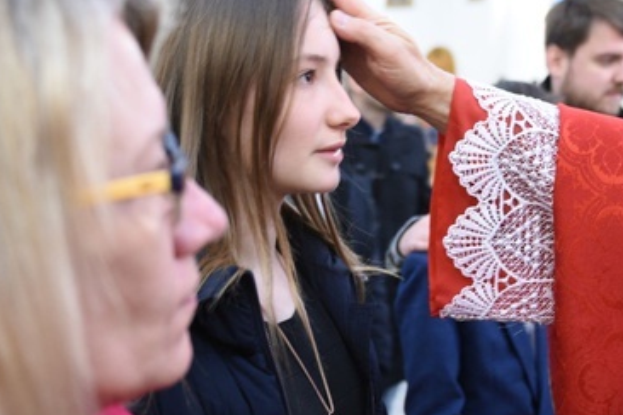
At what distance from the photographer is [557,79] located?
11.1 feet

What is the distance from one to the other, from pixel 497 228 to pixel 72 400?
99 centimetres

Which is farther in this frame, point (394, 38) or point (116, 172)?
point (394, 38)

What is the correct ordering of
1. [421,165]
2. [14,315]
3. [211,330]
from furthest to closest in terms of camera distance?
[421,165] → [211,330] → [14,315]

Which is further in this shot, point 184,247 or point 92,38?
point 184,247

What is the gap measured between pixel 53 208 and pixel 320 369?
33.3 inches

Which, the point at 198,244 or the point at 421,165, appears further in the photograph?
the point at 421,165

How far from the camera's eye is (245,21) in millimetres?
1393

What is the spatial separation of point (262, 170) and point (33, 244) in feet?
2.65

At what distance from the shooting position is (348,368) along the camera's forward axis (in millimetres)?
1482

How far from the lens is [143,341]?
75 cm

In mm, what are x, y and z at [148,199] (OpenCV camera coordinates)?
(-132, -6, 730)

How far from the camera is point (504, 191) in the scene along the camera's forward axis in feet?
4.94

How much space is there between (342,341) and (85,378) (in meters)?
0.87

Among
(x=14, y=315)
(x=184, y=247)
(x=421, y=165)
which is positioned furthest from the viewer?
(x=421, y=165)

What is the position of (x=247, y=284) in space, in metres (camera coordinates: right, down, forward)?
(-0.09, 0.11, 1.31)

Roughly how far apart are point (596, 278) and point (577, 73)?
6.81 feet

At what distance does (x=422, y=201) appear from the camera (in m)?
5.19

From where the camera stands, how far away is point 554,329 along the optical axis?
1447 mm

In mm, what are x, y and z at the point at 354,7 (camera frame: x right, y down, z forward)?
(74, -341, 1560)

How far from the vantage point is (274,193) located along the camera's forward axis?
4.78 ft

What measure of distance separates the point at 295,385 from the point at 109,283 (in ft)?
2.40

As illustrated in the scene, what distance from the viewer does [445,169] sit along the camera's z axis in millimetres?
1530
